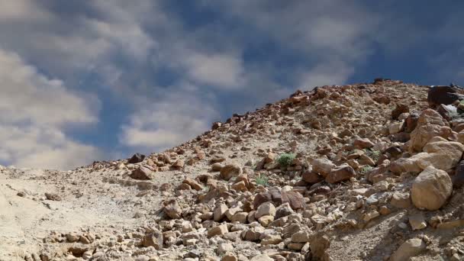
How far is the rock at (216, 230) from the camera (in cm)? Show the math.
Endpoints: (207, 233), (227, 227)
Physical size ≈ 31.7 cm
Size in the image = √((227 − 207)² + (233 − 227)²) = 21 px
Focal length ≈ 410 px
Depth = focal length × physical size ÷ size in the image = 410 × 31.7 ÷ 21 = 618.9 cm
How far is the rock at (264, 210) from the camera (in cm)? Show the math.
Endpoints: (255, 211), (275, 211)
Physical size ≈ 32.5 cm
Size in the image = 275 − 255 = 20 px
Depth = focal length × physical size ÷ size in the image = 410 × 32.5 ÷ 20 = 666.2 cm
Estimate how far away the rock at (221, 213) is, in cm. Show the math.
Endpoints: (223, 203), (215, 221)
Physical size ≈ 33.9 cm
Size in the image = √((223 − 215)² + (221 − 203)²) = 20 px
Depth = focal length × physical size ÷ size in the image = 410 × 33.9 ÷ 20 = 695.0 cm
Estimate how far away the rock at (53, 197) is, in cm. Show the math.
Endpoints: (45, 196), (60, 197)
Physical size ≈ 33.3 cm
Size in the image = √((60 − 45)² + (197 − 196)²) = 15 px
Depth = focal length × physical size ÷ size in the image = 410 × 33.3 ÷ 15 = 910.2 cm
